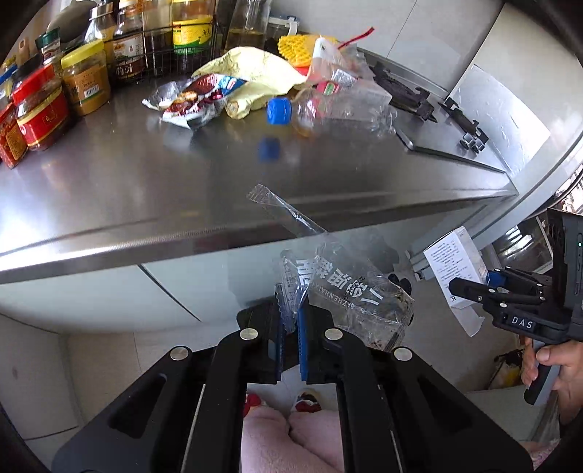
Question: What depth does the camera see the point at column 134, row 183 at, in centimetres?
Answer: Depth: 15.9 centimetres.

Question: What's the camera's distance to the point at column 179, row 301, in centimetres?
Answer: Estimated at 40.7 centimetres.

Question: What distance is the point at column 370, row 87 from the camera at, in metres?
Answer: It's about 0.254 metres away.

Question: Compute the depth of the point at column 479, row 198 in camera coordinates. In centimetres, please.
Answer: 32.6 centimetres, roughly.

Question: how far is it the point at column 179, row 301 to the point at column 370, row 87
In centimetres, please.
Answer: I'd say 51.1 centimetres.

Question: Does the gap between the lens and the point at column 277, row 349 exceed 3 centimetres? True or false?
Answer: true

